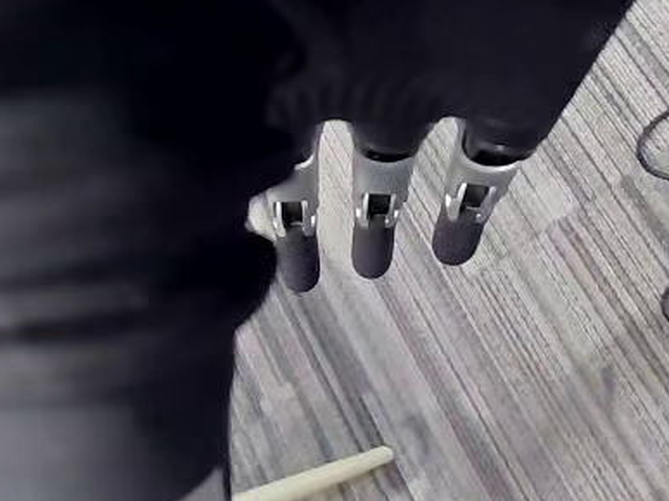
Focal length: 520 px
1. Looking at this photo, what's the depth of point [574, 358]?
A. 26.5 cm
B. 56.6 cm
B
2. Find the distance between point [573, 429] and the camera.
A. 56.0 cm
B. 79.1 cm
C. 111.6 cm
A
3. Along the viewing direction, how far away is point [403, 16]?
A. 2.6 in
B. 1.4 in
A
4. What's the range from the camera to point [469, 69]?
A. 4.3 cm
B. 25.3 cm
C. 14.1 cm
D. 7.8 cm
D
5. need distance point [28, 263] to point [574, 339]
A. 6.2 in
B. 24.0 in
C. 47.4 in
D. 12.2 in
B
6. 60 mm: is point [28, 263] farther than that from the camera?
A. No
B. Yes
A
